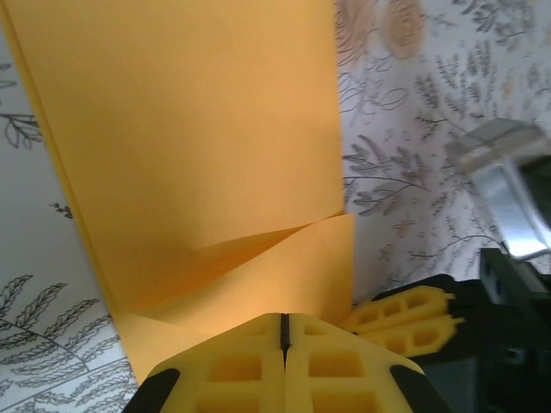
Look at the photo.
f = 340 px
The gripper is lined up with the paper seen at (199, 129) once it moves 26mm left and 49mm up.
Counting only the direction the gripper points, the paper seen at (199, 129) is ahead of the jaw tips by 32mm.
